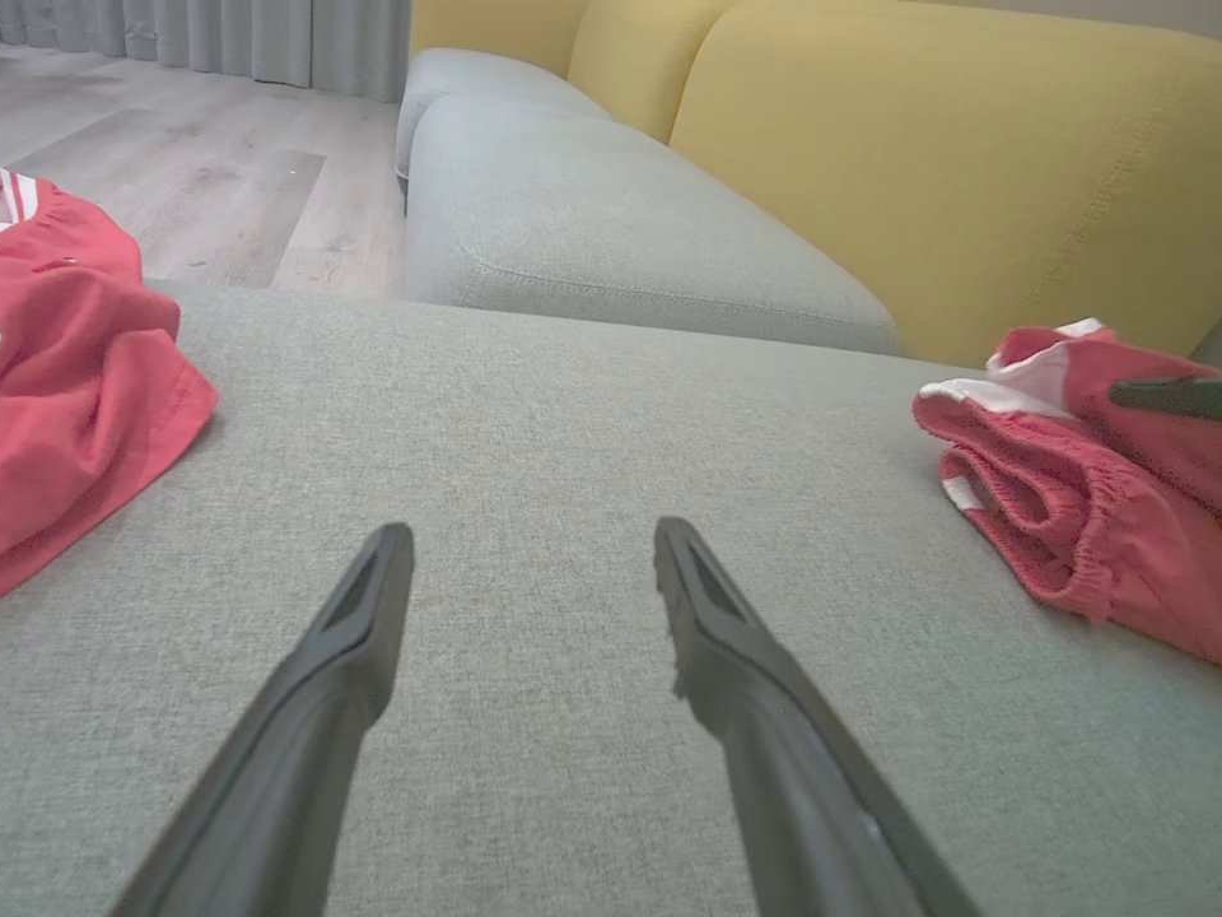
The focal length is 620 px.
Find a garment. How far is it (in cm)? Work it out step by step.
Pixel: (1161, 520)
Opposite edges: (1100, 620), (1202, 366)
Apparent size = √((1202 − 1100)² + (620 − 366)²) = 274 px
Actual size ≈ 11.5 cm
Depth = focal length × actual size ÷ apparent size = 620 × 11.5 ÷ 274 = 26.0 cm
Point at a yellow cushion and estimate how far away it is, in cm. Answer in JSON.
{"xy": [1048, 170], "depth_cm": 62.6}
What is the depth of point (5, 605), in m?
0.177
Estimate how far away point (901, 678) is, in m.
0.218
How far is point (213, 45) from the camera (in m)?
2.998
